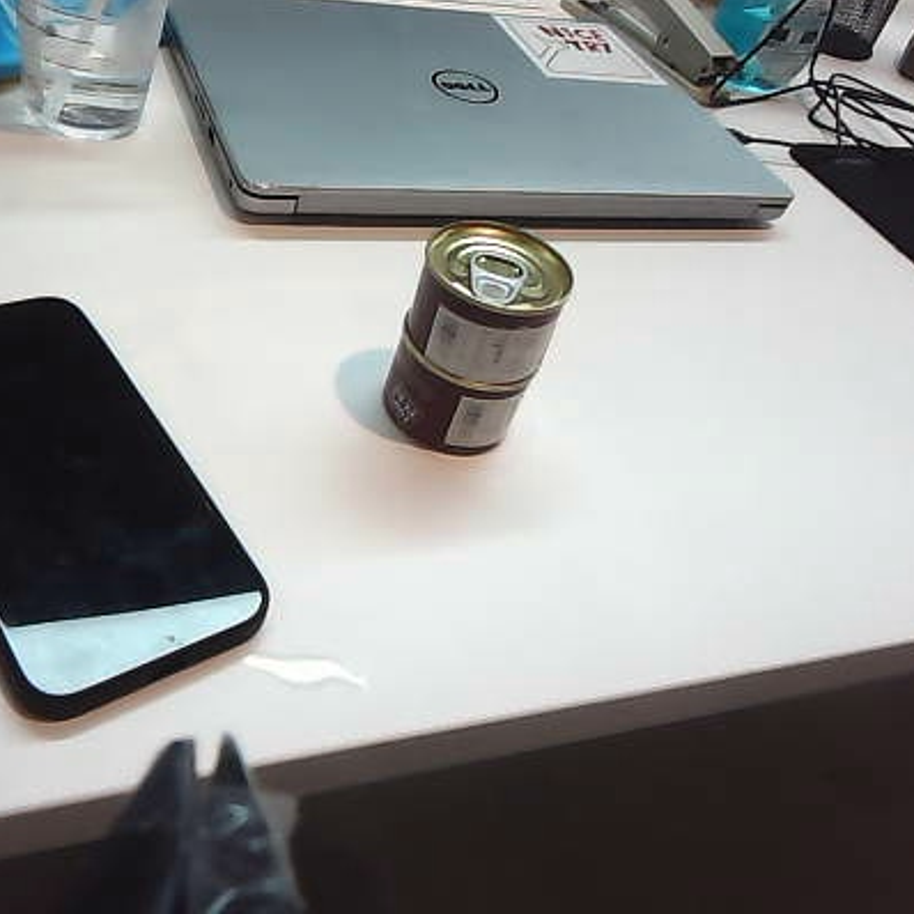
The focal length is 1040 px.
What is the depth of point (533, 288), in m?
0.37
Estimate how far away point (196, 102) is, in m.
0.56
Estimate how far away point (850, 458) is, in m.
0.45
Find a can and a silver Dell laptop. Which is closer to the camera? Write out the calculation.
Can: pixel (492, 283), depth ~ 37.0 cm
Silver Dell laptop: pixel (363, 104), depth ~ 56.7 cm
Compare the depths: 37.0 < 56.7
Closer to the camera: can
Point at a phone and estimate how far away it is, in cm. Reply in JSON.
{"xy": [104, 575], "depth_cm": 31.7}
